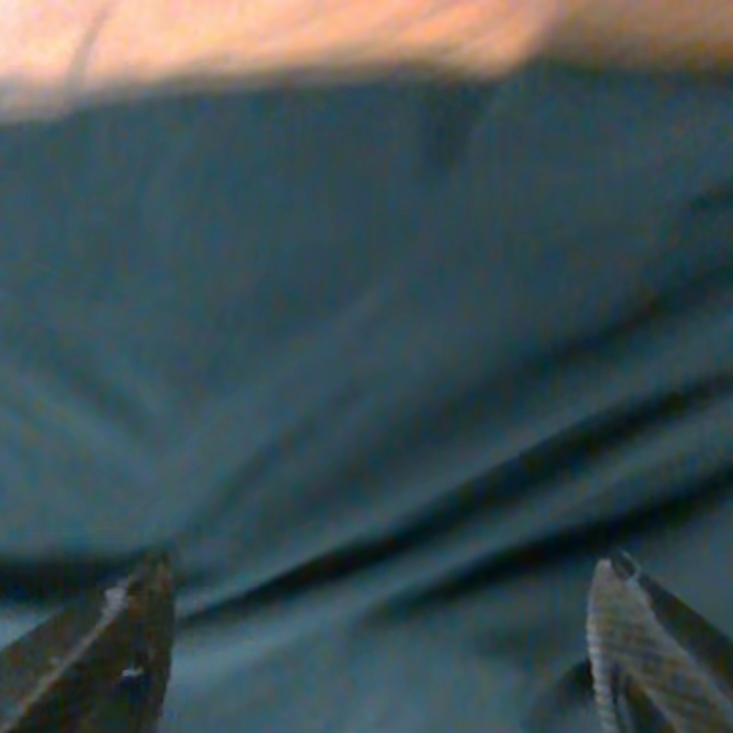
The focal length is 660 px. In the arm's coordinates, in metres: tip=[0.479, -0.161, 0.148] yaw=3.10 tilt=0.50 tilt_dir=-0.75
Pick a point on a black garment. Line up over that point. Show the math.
Black garment: at (391, 339)
Spot straight below the gripper: (550, 416)
Gap right in the picture ≈ -0.062 m
Gap up in the picture ≈ 0.026 m
Picture right, in the arm's axes = (cos(yaw), sin(yaw)) = (cos(3.10), sin(3.10)) = (-0.999, 0.042)
Picture up, in the arm's axes = (-sin(yaw), cos(yaw)) = (-0.042, -0.999)
Move = gap right × picture right + gap up × picture up = -0.062 × (-0.999, 0.042) + 0.026 × (-0.042, -0.999) = (0.061, -0.029) m
Target = tip + move = (0.479, -0.161) + (0.061, -0.029) = (0.540, -0.190) m
Length of the move = √(0.061² + (-0.029)²) = 0.068 m
Lined up already (within 0.02 m)? 0.068 ≥ 0.02, so no
